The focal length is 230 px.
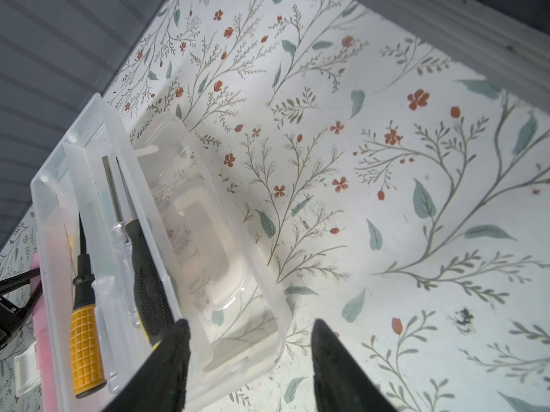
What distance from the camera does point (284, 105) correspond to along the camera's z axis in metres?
0.267

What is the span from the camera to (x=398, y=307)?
0.202 m

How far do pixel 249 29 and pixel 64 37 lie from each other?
342 millimetres

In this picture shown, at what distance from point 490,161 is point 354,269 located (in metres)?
0.128

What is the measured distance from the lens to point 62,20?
13.59 inches

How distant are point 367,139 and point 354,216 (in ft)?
0.230

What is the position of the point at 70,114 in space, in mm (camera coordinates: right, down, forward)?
(-440, -185, 448)

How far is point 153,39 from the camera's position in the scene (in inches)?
15.03

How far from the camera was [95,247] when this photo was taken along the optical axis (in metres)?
0.181

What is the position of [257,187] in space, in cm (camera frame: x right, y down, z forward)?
(-2.1, -2.0, 26.6)

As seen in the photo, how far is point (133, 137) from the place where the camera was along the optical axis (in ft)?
1.204

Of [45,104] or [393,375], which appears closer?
[393,375]

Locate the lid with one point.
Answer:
[218,249]

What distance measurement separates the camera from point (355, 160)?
0.754 ft

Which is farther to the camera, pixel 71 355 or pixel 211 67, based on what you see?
pixel 211 67

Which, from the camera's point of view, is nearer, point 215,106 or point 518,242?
point 518,242

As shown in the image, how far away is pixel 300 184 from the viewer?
0.247m

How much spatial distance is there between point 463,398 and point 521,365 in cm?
4.2
